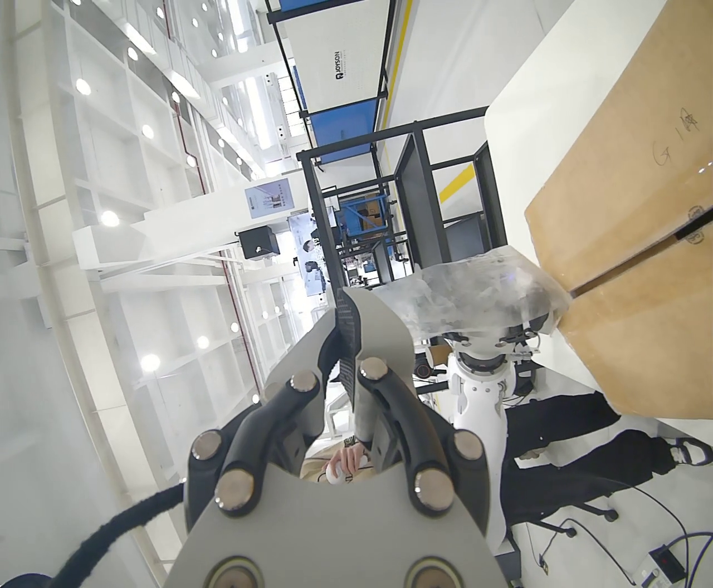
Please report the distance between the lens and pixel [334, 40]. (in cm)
Estimated at 238.8cm.
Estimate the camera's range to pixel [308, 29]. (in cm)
About 222.0cm from the camera.
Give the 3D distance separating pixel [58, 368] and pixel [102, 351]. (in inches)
The distance is about 14.6in.
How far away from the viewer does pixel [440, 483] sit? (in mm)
Approximately 56mm.
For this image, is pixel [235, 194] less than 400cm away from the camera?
Yes
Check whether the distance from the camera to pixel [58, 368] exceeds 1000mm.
Yes
